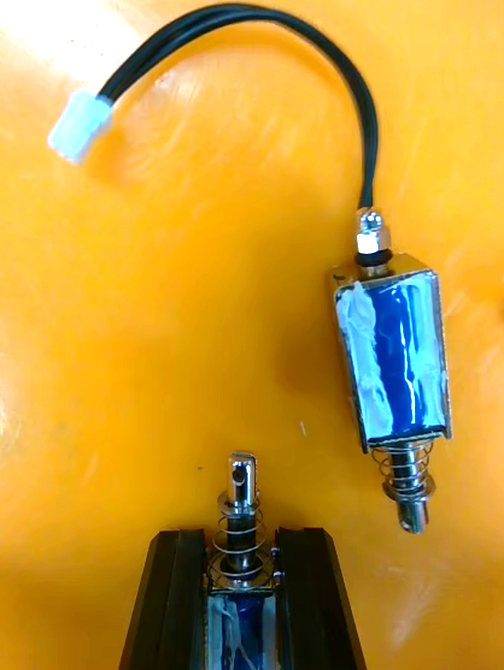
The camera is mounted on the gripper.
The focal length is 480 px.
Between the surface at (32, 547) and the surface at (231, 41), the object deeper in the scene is the surface at (32, 547).
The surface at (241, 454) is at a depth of 9.2 cm.
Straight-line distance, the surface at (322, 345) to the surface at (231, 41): 5.2 cm.
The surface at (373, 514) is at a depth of 9.9 cm.
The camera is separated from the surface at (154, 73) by 7.1 cm.
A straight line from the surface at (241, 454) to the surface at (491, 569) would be 6.4 cm long.
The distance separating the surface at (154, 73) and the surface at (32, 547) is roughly 9.1 cm.
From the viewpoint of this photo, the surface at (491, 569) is 10.7 cm away.
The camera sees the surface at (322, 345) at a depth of 8.7 cm.
